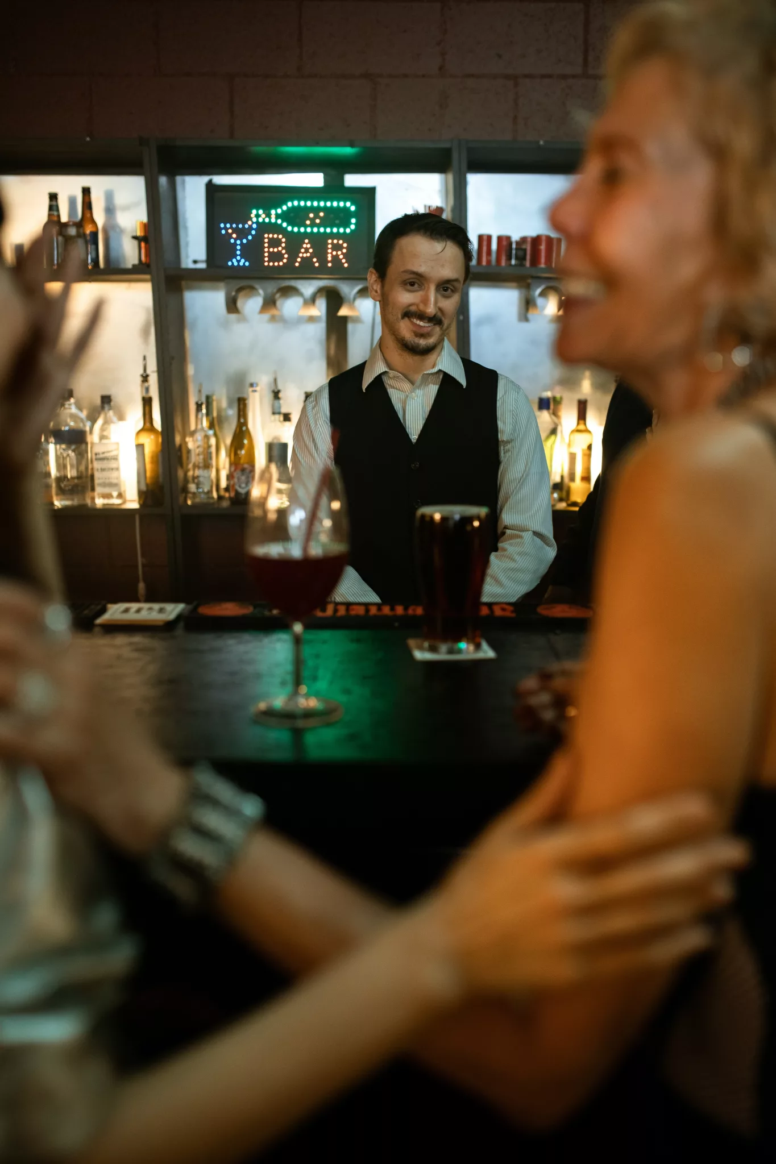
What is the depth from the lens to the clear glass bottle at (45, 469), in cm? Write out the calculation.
Edge pixels: (43, 434), (49, 505)
Actual size across the view ≈ 25.6 cm
Size in pixels = √((49 − 43)² + (505 − 434)²) = 71 px
Focal length ≈ 920 px
Distance = focal length × actual size ÷ size in pixels = 920 × 25.6 ÷ 71 = 331.7 cm
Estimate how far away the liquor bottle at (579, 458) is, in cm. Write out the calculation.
Edge pixels: (581, 398), (577, 505)
Actual size across the view ≈ 38.6 cm
Size in pixels = √((581 − 577)² + (505 − 398)²) = 107 px
Distance = focal length × actual size ÷ size in pixels = 920 × 38.6 ÷ 107 = 331.9 cm
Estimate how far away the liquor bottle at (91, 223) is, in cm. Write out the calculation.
Edge pixels: (84, 186), (95, 268)
Actual size across the view ≈ 29.7 cm
Size in pixels = √((95 − 84)² + (268 − 186)²) = 83 px
Distance = focal length × actual size ÷ size in pixels = 920 × 29.7 ÷ 83 = 329.2 cm
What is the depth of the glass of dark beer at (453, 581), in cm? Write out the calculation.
Edge pixels: (453, 505), (453, 657)
Actual size across the view ≈ 19.4 cm
Size in pixels = 657 − 505 = 152 px
Distance = focal length × actual size ÷ size in pixels = 920 × 19.4 ÷ 152 = 117.4 cm
